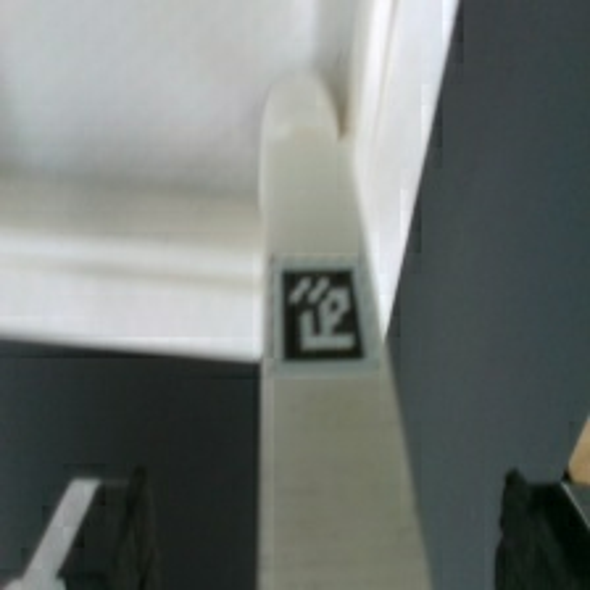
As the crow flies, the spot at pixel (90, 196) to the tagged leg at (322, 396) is 13.3 centimetres.
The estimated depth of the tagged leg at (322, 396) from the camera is 9.6 centimetres.
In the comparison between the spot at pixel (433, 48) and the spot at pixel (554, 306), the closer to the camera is the spot at pixel (433, 48).
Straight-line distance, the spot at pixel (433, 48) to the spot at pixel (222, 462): 18.0 centimetres.
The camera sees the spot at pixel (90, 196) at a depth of 18.1 centimetres.
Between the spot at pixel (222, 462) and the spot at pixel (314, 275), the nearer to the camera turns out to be the spot at pixel (314, 275).
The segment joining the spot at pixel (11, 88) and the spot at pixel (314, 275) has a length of 13.9 centimetres.
